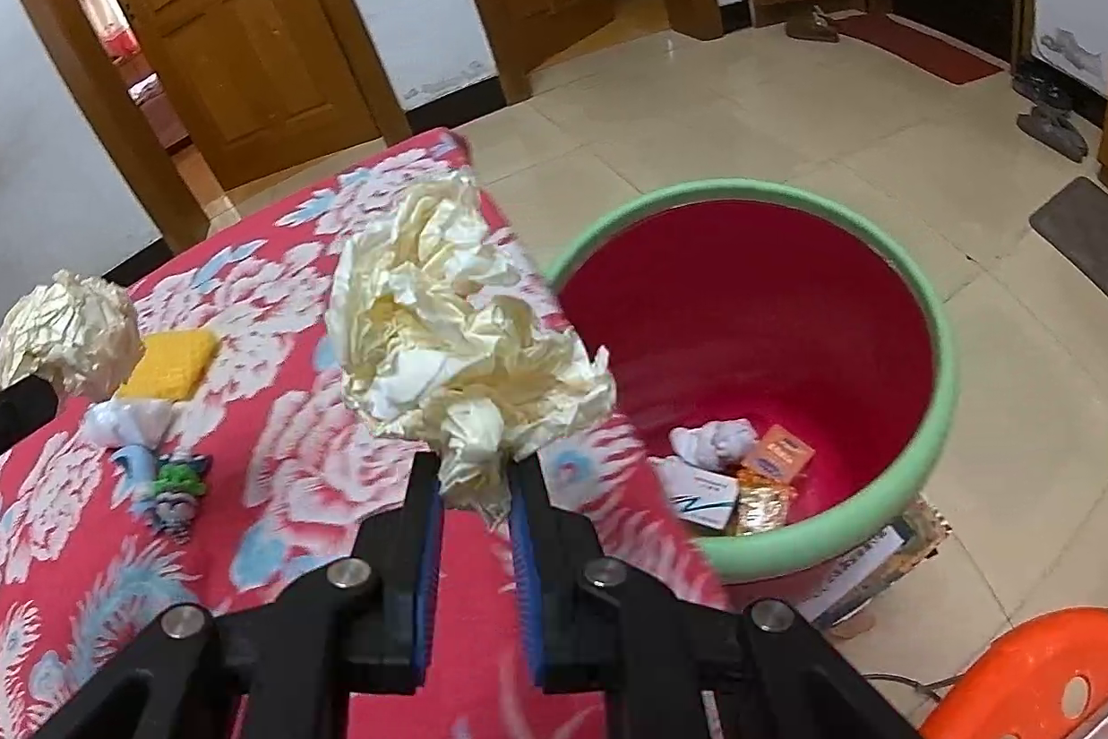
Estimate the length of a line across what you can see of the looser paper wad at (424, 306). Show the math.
Physical size ≈ 6.4 cm
Edges: (357, 233), (549, 443)
Apparent size = sqrt((549 - 357)^2 + (443 - 233)^2) = 285 px
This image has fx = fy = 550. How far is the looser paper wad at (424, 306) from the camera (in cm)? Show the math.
Distance = focal length * physical size / apparent size = 550 * 6.4 / 285 = 12.4 cm
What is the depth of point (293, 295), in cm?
35.9
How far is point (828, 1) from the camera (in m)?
1.77
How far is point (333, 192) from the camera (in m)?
0.46
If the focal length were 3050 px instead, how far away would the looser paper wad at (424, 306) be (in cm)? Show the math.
Distance = focal length * physical size / apparent size = 3050 * 6.4 / 285 = 68.5 cm
